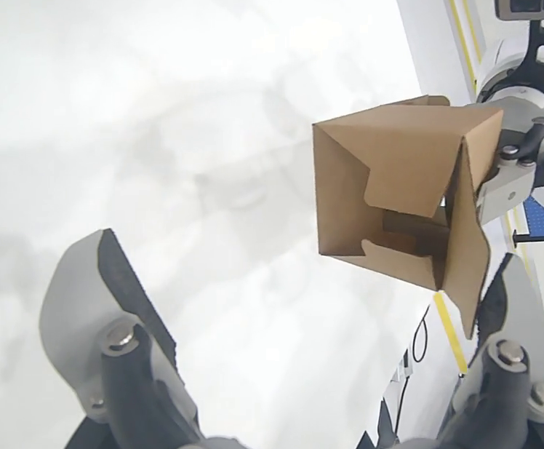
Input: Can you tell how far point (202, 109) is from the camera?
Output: 322 mm
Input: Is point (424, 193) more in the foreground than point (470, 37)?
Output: yes
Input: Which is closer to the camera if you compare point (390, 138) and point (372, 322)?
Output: point (390, 138)
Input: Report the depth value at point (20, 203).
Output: 231 mm
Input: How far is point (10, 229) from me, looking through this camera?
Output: 227 mm
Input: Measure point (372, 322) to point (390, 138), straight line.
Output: 385 mm
